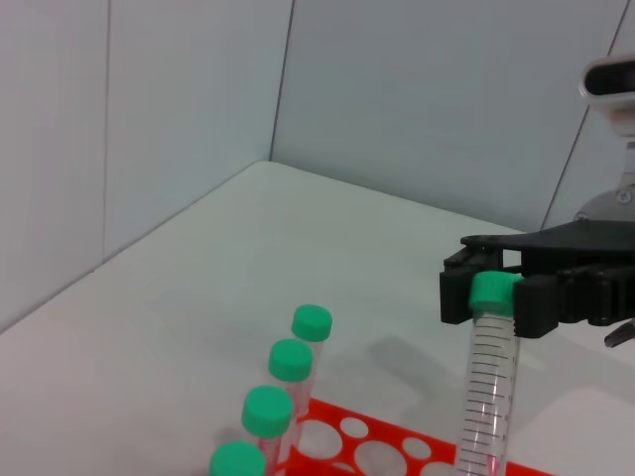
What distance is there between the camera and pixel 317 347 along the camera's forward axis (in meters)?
0.315

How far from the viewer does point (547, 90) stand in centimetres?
72.8

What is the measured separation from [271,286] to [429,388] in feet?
0.557

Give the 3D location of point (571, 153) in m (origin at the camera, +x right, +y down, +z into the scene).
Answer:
(0.320, -0.108, 0.751)

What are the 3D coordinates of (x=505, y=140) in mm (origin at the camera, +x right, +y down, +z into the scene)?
(244, -126, 763)

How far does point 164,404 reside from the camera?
401mm

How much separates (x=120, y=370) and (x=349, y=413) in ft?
0.559

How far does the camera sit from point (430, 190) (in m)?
0.816

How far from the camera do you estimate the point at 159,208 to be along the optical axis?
599 millimetres

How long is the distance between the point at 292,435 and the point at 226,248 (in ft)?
1.019

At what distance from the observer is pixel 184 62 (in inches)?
21.73

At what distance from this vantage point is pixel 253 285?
548 mm

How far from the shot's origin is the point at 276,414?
249 millimetres

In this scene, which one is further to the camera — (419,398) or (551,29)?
(551,29)

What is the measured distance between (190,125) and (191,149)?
29 millimetres

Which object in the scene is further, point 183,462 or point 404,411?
point 404,411

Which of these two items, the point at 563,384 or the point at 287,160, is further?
the point at 287,160

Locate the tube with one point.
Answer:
[490,388]
